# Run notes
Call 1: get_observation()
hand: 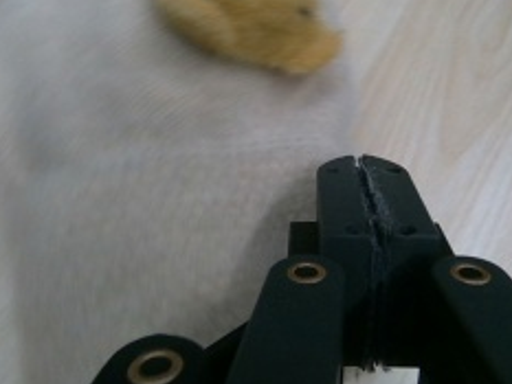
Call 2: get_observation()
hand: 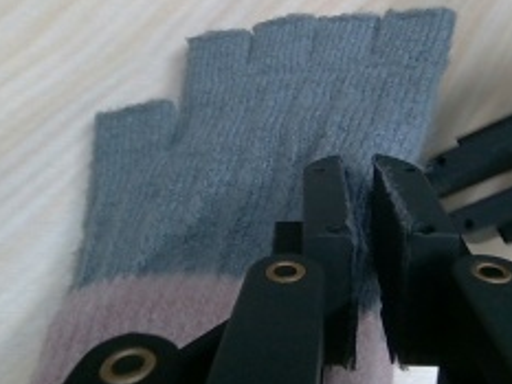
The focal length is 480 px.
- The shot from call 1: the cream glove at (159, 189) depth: 4.8 inches.
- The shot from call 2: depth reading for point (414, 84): 5.1 inches.
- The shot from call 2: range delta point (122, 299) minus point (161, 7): -2.4 inches.
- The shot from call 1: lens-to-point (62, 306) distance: 4.8 inches.
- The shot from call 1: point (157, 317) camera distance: 4.1 inches.
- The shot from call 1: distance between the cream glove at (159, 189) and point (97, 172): 0.8 inches.
